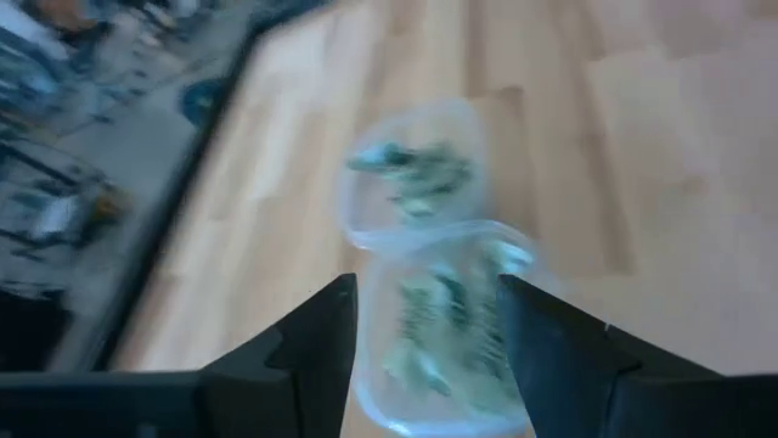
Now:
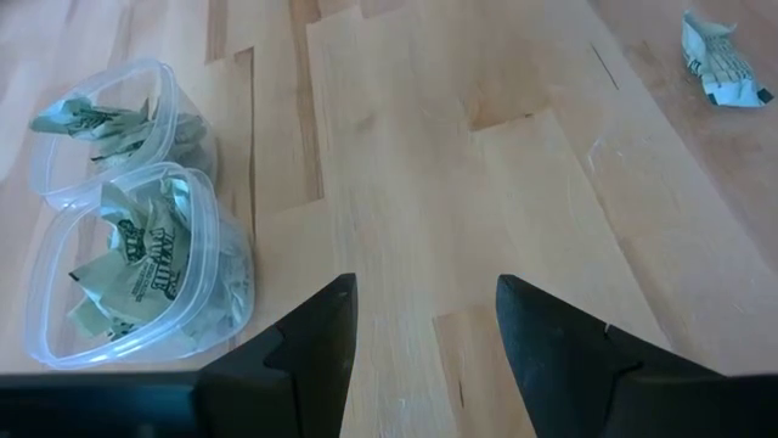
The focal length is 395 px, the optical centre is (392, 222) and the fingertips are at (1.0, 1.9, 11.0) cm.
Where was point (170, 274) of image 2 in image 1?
[500, 352]
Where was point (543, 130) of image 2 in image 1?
out of view
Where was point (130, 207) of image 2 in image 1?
[454, 266]
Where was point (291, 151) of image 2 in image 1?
[584, 209]
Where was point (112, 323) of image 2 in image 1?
[440, 389]
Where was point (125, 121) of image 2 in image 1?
[427, 164]
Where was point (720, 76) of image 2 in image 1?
out of view
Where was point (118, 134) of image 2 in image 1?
[422, 178]
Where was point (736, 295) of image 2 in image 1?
out of view
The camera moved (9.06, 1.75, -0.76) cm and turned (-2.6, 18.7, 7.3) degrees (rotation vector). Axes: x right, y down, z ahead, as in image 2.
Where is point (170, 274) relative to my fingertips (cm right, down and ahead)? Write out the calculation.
Match in image 1: (500, 352)
Lens distortion: small
Without the rotation = (500, 352) rotated by (2.6, -18.7, -7.3) degrees = (382, 322)
Shift in x = 382 - 170 = 212 px
Pixels from centre = 382 - 392 = -10 px
Depth = (focal length · move right - pixels from centre · move ahead) / shift = (395 · 9.06 - (-10) · (-0.76)) / 212 = (3578.7 - 7.6) / 212 = 3571.1 / 212 = 16.8 cm
Right of the camera = (x - centre x) · depth / focal length = (170 - 392) · 16.8 / 395 = -9.4 cm
Down from the camera = (y - centre y) · depth / focal length = (274 - 222) · 16.8 / 395 = 2.2 cm
From the fingertips = (right, down, depth) - fingertips = (-9.4, 2.2, 16.8) - (1.0, 1.9, 11.0) = (-10.4, 0.3, 5.8) cm
Would the fingertips close on that exact spot? no
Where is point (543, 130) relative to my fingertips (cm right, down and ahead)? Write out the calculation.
Match in image 1: out of view, so can't triangulate
Depth by eye ≈ 20.2 cm
Right of the camera = (x - centre x) · depth / focal length = (543 - 392) · 20.2 / 395 = 7.7 cm
Down from the camera = (y - centre y) · depth / focal length = (130 - 222) · 20.2 / 395 = -4.7 cm
From the fingertips = (right, down, depth) - fingertips = (7.7, -4.7, 20.2) - (1.0, 1.9, 11.0) = (6.7, -6.6, 9.2) cm
Would the fingertips close on that exact spot? no
